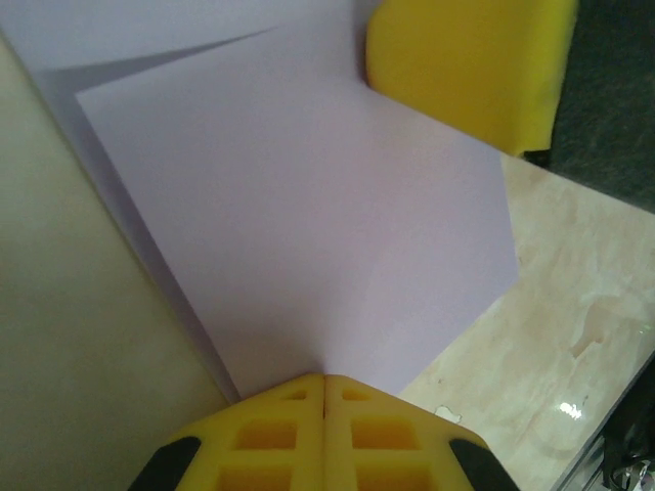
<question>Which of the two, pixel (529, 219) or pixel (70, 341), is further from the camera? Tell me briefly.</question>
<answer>Pixel (529, 219) lies farther out.</answer>
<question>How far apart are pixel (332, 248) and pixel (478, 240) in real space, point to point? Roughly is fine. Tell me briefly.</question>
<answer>Just about 54 mm.</answer>
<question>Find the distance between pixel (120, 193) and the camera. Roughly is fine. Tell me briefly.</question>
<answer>Estimated at 63 mm.</answer>
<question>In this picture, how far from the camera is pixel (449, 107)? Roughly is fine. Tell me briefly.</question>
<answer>It's roughly 68 mm from the lens.</answer>
